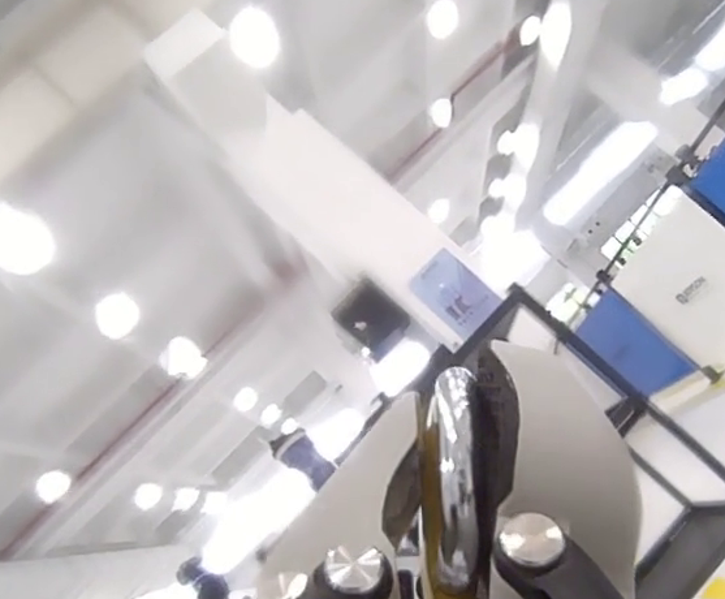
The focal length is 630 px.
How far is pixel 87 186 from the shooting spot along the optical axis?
3.514 meters

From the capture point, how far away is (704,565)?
1.164 meters

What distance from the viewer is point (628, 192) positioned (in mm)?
5224

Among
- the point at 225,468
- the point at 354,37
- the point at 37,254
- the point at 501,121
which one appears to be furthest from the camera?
the point at 225,468

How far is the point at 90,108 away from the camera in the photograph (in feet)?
9.195

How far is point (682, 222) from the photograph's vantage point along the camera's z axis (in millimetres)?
3301

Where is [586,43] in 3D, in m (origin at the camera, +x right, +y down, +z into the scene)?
(1.632, -1.876, 4.701)

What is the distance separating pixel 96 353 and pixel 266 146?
6.551ft

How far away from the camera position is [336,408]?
5.889m

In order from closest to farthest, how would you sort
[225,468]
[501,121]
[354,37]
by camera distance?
[354,37], [501,121], [225,468]

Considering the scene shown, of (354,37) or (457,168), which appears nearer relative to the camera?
(354,37)

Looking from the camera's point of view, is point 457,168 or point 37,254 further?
point 457,168

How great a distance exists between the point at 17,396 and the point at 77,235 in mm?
1211

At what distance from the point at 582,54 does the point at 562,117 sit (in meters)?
0.565

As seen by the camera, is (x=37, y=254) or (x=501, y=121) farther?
(x=501, y=121)

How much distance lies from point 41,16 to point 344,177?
4.475ft

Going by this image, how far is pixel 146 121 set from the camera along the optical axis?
353.2 centimetres

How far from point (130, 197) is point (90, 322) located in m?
0.898

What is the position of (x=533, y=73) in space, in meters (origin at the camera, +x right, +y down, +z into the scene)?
(1.364, -1.807, 5.196)

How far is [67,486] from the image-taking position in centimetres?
507.3

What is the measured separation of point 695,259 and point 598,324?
104.7 cm

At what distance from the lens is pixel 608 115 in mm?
5457

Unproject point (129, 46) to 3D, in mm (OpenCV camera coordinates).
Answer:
(-916, -995, 2827)
